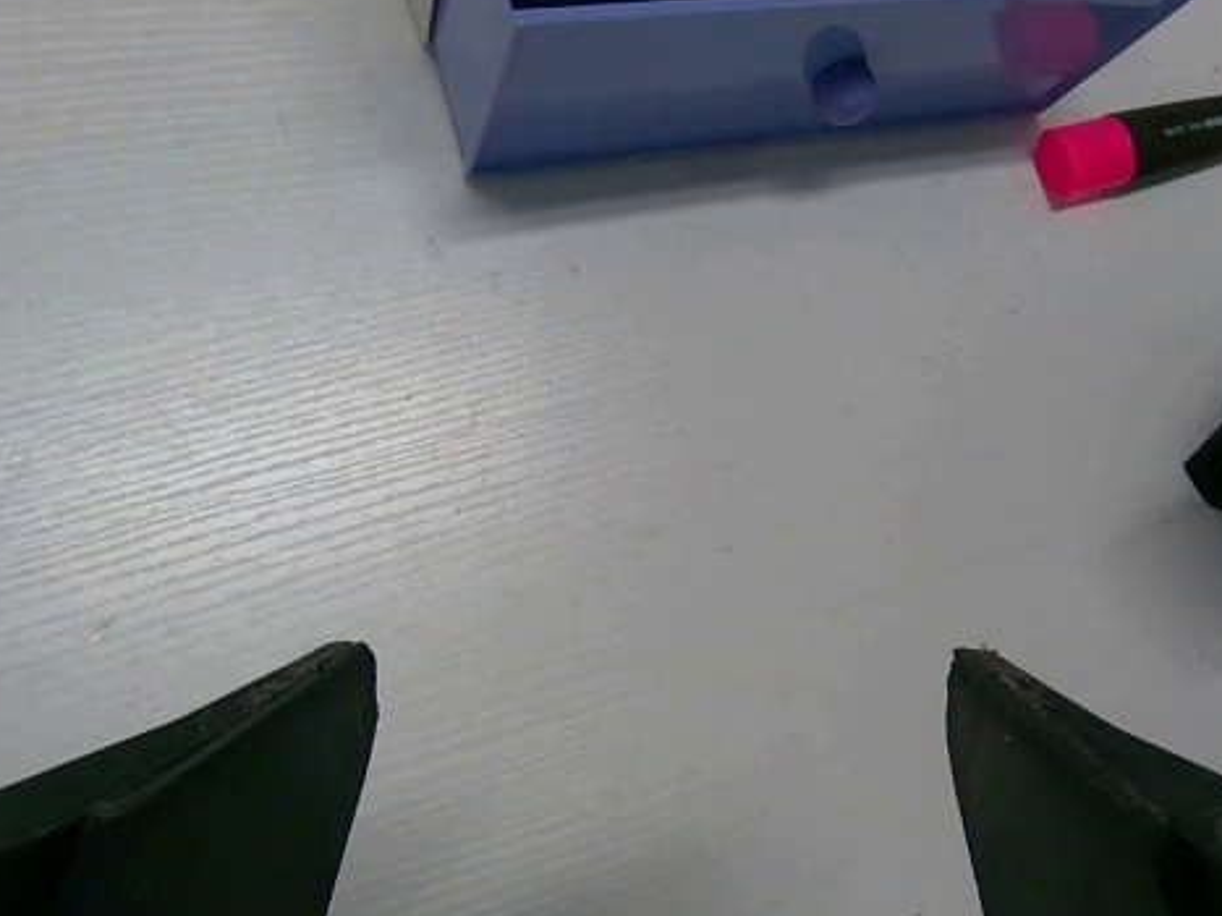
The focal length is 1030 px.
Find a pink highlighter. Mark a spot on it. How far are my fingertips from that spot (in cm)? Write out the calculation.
Where the fingertips would meet: at (655, 670), depth ~ 14.9 cm
Pink highlighter: at (1139, 145), depth ~ 38.0 cm
Forward = object depth - fingertip depth = 38.0 - 14.9 = 23.1 cm
Right of the fingertips ~ 17.2 cm
Down from the fingertips ~ -16.9 cm
Distance = sqrt(forward**2 + right**2 + down**2) = sqrt(23.1**2 + 17.2**2 + (-16.9)**2) = 33.4 cm
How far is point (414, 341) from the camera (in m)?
0.29
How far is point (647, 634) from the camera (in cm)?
30.4
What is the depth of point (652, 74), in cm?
27.4
